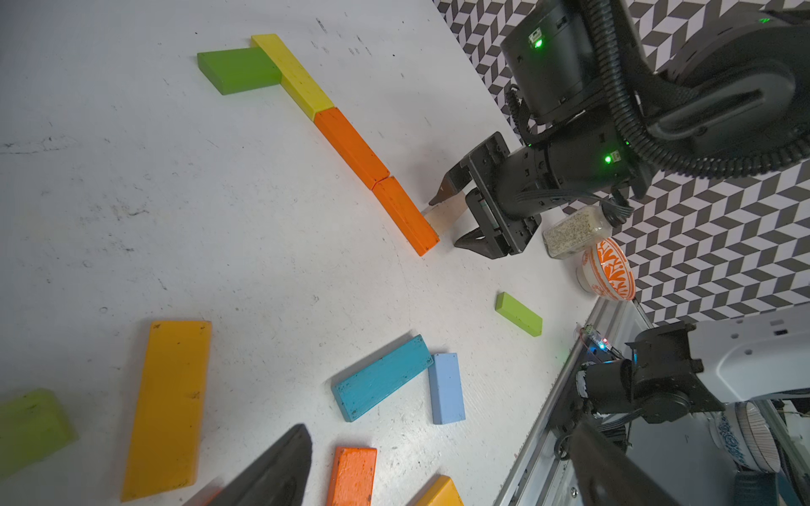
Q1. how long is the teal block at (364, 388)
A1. 92 mm

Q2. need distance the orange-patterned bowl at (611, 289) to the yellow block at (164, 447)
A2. 527 mm

